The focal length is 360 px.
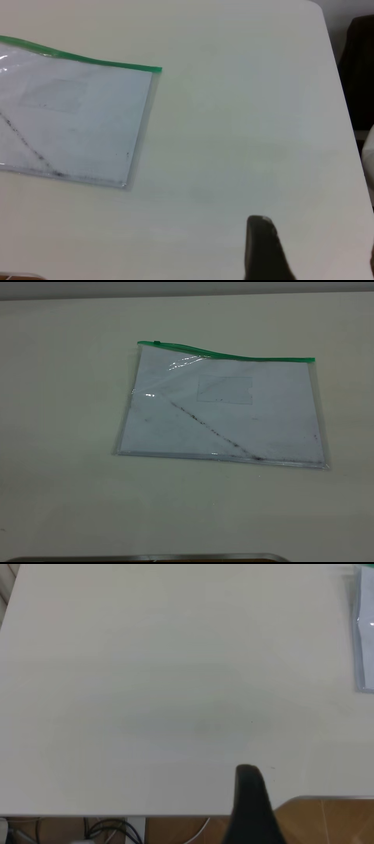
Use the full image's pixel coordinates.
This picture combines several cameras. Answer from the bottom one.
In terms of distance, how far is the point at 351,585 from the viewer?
60.2 centimetres

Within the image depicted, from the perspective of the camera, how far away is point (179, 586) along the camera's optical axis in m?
0.609

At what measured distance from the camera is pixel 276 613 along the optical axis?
579 millimetres

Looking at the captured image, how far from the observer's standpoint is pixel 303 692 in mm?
514

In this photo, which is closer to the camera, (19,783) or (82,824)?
(19,783)

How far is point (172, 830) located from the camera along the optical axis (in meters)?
1.216

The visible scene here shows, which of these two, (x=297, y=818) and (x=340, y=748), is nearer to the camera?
(x=340, y=748)

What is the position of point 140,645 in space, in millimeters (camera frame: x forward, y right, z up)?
(557, -78, 99)

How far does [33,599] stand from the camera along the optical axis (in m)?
0.602

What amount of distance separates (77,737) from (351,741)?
36.6 centimetres

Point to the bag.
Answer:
(366, 634)

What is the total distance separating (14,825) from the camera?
1.225 metres

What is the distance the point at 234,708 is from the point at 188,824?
2.695ft

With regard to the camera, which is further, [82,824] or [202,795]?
[82,824]

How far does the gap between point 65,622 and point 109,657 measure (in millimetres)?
101

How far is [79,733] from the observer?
490 mm

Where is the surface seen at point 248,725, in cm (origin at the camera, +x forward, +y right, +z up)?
(49.1, 7.9, -2.3)

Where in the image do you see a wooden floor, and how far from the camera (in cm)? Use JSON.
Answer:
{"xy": [328, 821], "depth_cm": 122.9}

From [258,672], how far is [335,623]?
0.507 feet
